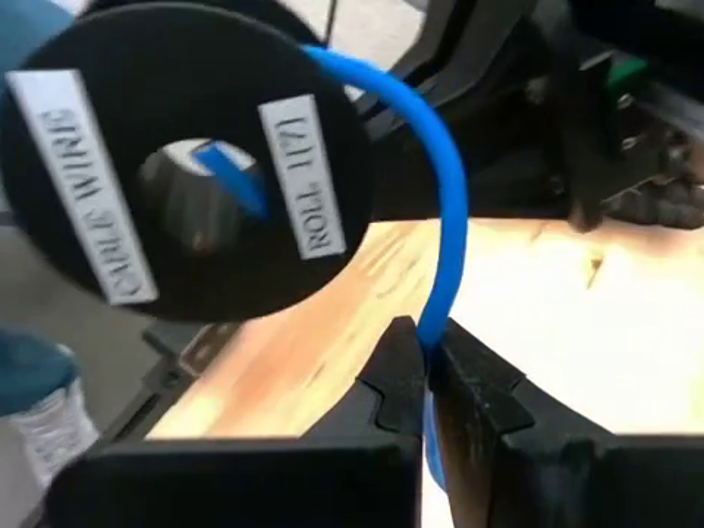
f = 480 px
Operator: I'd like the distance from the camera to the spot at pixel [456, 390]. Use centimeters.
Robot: 7.4 centimeters
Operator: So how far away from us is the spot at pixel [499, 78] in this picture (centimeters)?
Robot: 9.9 centimeters
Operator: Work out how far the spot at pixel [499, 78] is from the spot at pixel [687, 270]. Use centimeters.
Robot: 35.8 centimeters
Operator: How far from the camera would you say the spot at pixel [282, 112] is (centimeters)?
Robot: 8.1 centimeters
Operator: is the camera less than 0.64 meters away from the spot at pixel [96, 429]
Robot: no
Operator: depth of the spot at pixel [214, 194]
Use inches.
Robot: 3.8 inches
